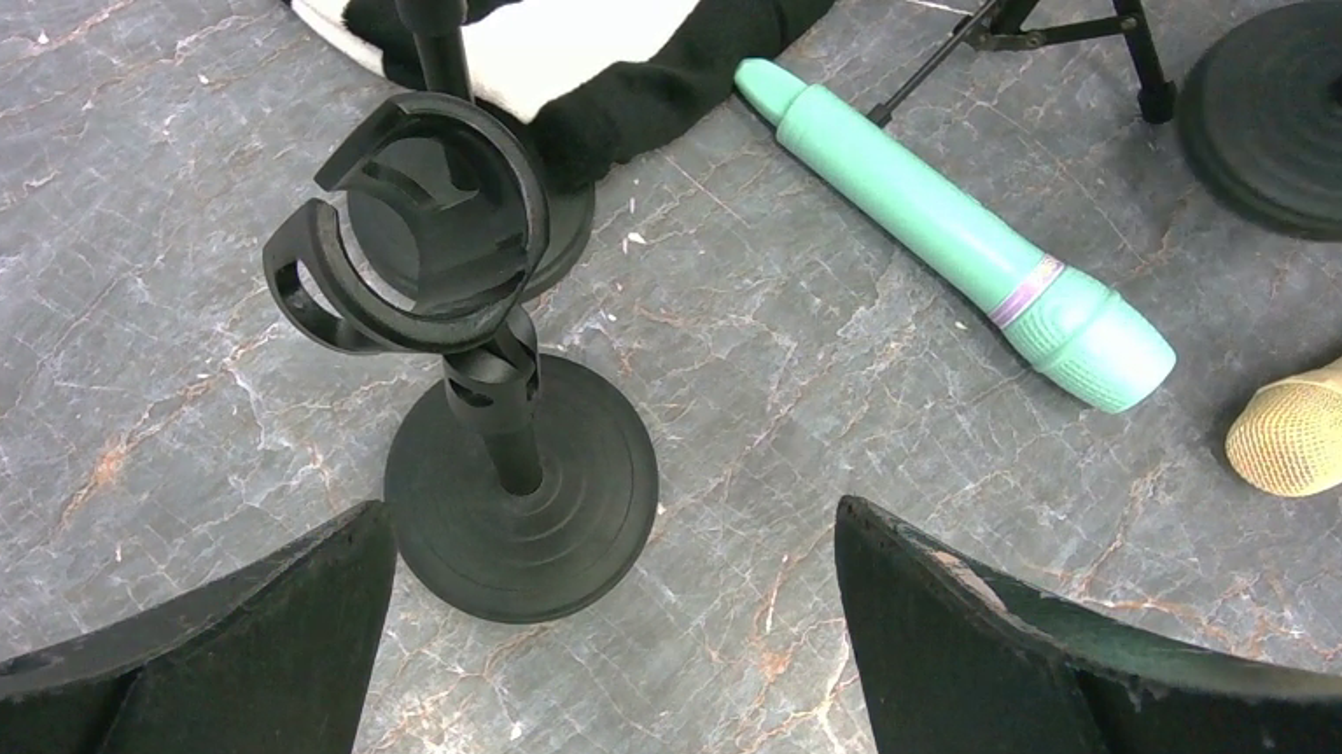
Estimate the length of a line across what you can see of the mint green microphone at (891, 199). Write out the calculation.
Real size ≈ 22.4 cm
Edge pixels: (744, 96), (1156, 387)
Size in pixels = √((1156 - 744)² + (387 - 96)²) = 504 px
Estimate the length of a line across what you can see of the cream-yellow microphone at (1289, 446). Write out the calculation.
Real size ≈ 5.1 cm
Edge pixels: (1289, 377), (1289, 495)
Size in pixels = 495 - 377 = 118 px
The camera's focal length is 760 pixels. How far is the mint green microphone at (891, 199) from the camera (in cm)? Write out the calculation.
Distance from the camera = focal length × real size / size in pixels = 760 × 22.4 / 504 = 33.8 cm
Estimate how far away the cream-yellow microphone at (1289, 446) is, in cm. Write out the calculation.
Distance from the camera = focal length × real size / size in pixels = 760 × 5.1 / 118 = 32.8 cm
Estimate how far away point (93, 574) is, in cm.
29.9
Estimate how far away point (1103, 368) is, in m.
0.32
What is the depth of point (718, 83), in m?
0.35
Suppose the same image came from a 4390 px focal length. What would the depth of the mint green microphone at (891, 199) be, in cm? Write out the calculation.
Distance from the camera = focal length × real size / size in pixels = 4390 × 22.4 / 504 = 195.1 cm
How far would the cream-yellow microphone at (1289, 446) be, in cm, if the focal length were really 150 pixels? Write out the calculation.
Distance from the camera = focal length × real size / size in pixels = 150 × 5.1 / 118 = 6.5 cm
